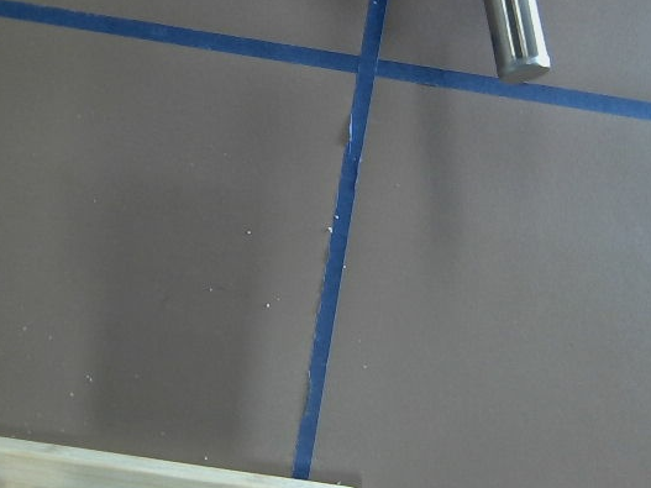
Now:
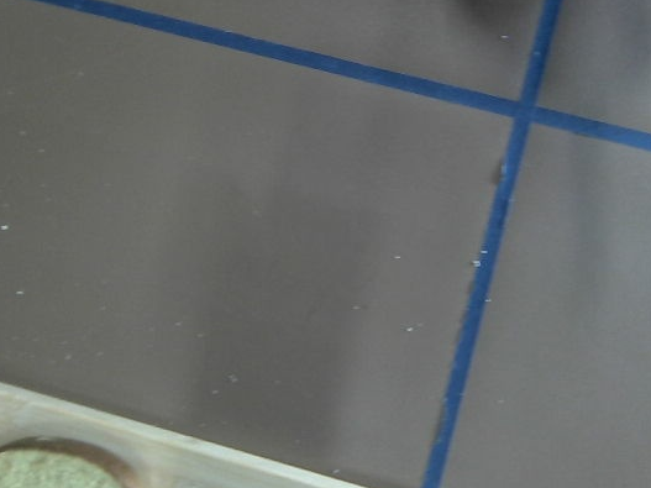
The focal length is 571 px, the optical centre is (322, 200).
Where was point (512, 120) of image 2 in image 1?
[355, 76]
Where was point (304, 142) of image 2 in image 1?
[139, 118]
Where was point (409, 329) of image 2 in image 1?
[267, 304]
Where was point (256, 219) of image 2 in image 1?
[95, 206]
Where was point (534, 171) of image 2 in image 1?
[381, 127]
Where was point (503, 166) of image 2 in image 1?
[350, 125]
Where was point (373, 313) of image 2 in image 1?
[229, 292]
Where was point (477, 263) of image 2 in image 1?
[331, 229]
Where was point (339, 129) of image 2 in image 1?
[174, 100]
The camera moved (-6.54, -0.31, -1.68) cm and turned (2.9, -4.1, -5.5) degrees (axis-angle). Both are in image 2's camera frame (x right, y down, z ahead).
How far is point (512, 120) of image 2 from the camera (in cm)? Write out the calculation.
In image 1: (355, 76)
Lens distortion: small
Corrected for the turn = (355, 76) rotated by (-2.9, 4.1, 5.5) degrees = (406, 111)
Parallax in x = 406 − 512 = -106 px
Pixels from centre = 406 − 322 = 84 px
Depth = (focal length × move right − pixels from centre × move ahead) ÷ parallax = (571 × (-6.54) − 84 × (-1.68)) ÷ (-106) = (-3734.34 − (-141.12)) ÷ (-106) = -3593.22 ÷ (-106) = 33.9 cm
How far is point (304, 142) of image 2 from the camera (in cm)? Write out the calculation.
In image 1: (139, 118)
Lens distortion: small
Corrected for the turn = (139, 118) rotated by (-2.9, 4.1, 5.5) degrees = (191, 134)
Parallax in x = 191 − 304 = -113 px
Pixels from centre = 191 − 322 = -131 px
Depth = (focal length × move right − pixels from centre × move ahead) ÷ parallax = (571 × (-6.54) − (-131) × (-1.68)) ÷ (-113) = (-3734.34 − 220.08) ÷ (-113) = -3954.42 ÷ (-113) = 35.0 cm
